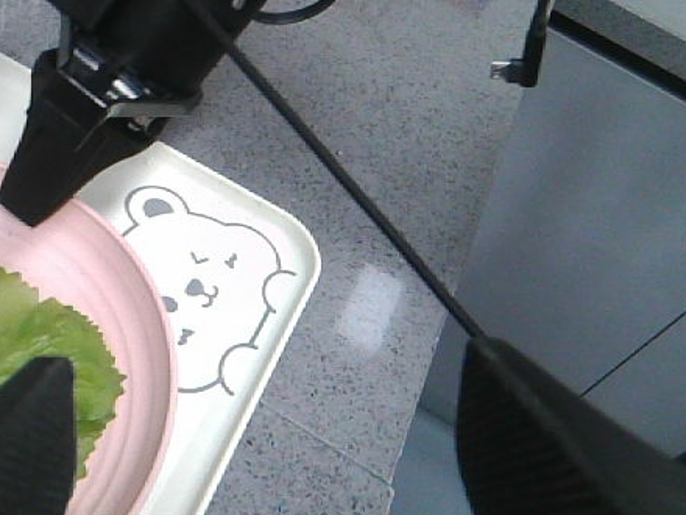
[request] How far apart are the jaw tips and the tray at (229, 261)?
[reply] 0.284m.
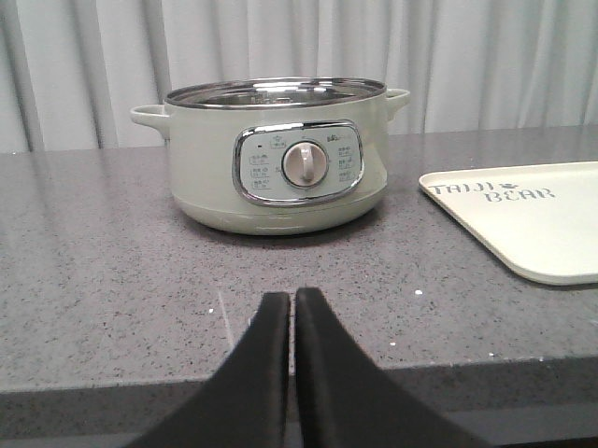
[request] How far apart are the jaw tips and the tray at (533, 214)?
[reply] 0.434m.
